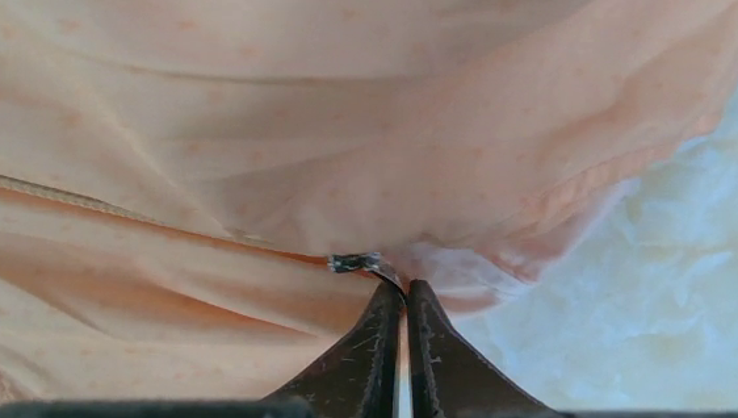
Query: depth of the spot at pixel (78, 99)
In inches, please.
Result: Approximately 4.9 inches.
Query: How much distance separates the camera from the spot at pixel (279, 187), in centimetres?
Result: It's about 14.2 centimetres away.
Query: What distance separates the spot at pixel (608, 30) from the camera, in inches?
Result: 5.9 inches from the camera.
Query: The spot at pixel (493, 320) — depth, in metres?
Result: It's 0.181 metres away.
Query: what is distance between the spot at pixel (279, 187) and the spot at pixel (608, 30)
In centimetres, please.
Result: Best guess: 9.7 centimetres.
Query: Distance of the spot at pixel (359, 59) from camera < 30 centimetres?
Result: Yep
